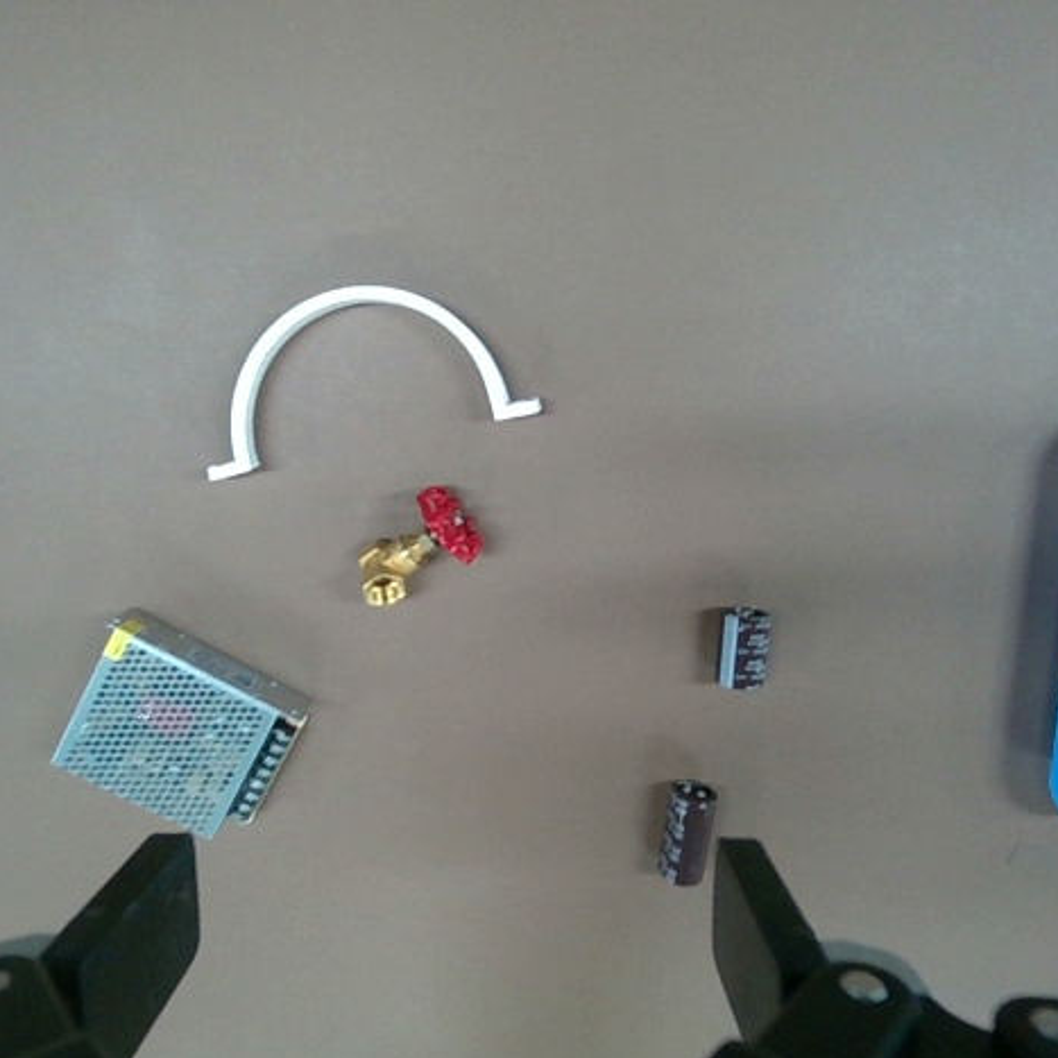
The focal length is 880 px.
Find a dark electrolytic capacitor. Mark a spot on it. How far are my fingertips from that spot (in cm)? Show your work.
Where the fingertips would meet: at (454, 885), depth ≈ 16.4 cm
Dark electrolytic capacitor: at (692, 798), depth ≈ 55.9 cm
Forward = object depth - fingertip depth = 55.9 - 16.4 = 39.5 cm
Right of the fingertips ≈ 12.6 cm
Down from the fingertips ≈ 9.4 cm
Total distance = √(forward² + right² + down²) = √(39.5² + 12.6² + 9.4²) = 42.5 cm
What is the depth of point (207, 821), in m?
0.550
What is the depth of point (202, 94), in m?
0.498
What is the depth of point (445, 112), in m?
0.502
